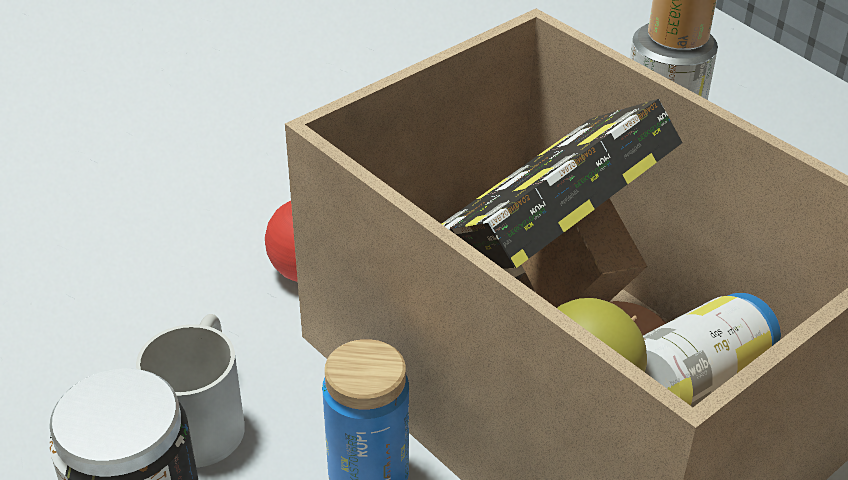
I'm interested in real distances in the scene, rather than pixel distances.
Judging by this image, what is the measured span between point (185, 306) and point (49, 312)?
0.383 ft

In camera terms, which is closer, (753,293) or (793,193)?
(793,193)

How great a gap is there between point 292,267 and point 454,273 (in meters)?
0.281

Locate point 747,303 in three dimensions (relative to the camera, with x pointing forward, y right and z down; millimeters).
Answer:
(868, 237, 47)

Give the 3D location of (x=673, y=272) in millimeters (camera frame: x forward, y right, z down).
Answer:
(988, 208, 27)

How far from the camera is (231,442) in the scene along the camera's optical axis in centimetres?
90.2

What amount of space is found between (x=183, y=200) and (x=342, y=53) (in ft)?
0.999

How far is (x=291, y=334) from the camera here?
3.304ft

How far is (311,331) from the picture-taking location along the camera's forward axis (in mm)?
985

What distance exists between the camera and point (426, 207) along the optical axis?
1.013m

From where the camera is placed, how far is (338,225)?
0.866 metres

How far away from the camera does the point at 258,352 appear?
0.991m

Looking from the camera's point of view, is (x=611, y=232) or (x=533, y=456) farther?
(x=611, y=232)

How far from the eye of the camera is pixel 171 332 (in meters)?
0.896

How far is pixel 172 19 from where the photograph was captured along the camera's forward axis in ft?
4.611

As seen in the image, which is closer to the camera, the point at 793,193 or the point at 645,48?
the point at 793,193

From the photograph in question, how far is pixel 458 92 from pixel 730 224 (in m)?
0.240

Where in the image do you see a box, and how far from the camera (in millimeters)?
(565, 183), 822 millimeters
